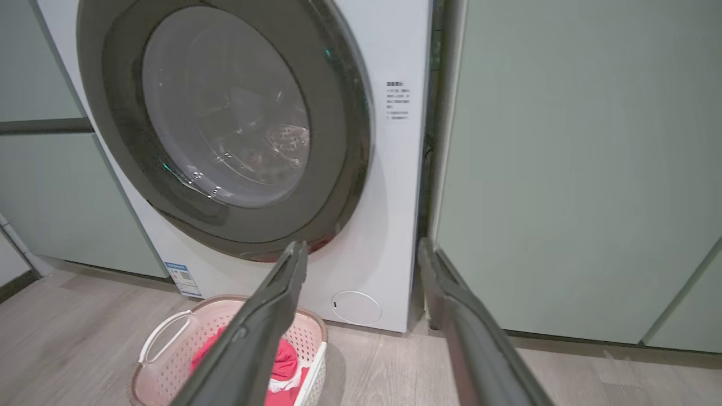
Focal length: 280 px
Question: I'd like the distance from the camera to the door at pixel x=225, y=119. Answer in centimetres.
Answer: Approx. 47.0 centimetres.

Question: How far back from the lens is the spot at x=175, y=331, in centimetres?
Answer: Approx. 51.1 centimetres.

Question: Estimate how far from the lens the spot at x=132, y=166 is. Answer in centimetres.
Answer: Approx. 49.8 centimetres.

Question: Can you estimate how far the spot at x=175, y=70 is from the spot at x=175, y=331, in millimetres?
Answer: Approx. 461 millimetres.

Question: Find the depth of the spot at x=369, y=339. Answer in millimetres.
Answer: Approx. 649 millimetres.

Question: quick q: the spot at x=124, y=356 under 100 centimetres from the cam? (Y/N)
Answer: Y.

